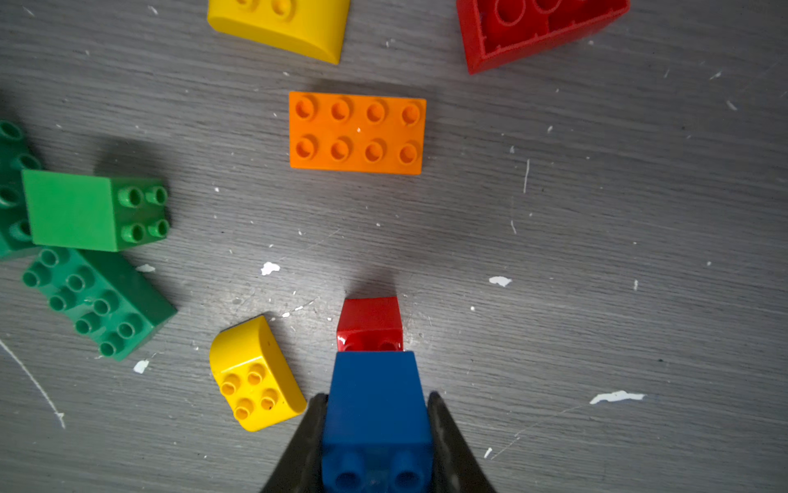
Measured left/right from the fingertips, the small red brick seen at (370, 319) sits 6 millimeters left.
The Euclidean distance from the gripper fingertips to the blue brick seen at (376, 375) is 10 millimeters.
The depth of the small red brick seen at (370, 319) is 138 millimeters.
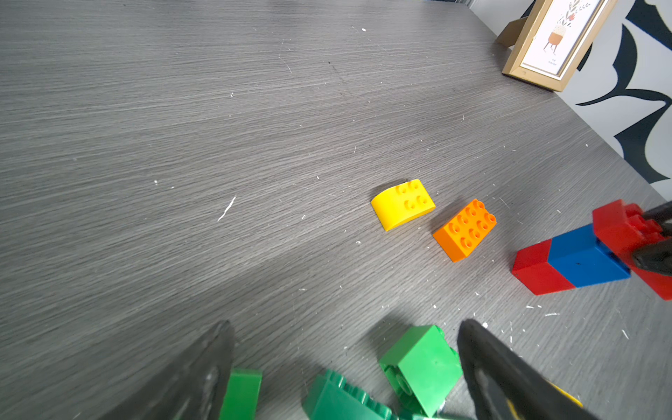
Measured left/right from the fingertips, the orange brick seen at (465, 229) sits 118 millimeters right.
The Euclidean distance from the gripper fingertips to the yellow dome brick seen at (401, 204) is 145 millimeters.
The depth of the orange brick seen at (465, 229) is 225 millimeters.
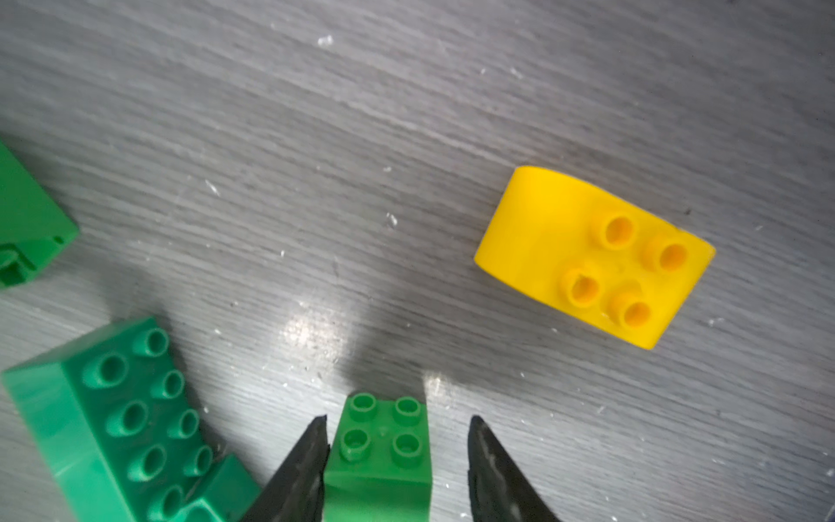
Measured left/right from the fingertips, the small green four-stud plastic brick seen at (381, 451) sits 7 millimeters left.
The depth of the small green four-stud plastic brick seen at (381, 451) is 87 millimeters.
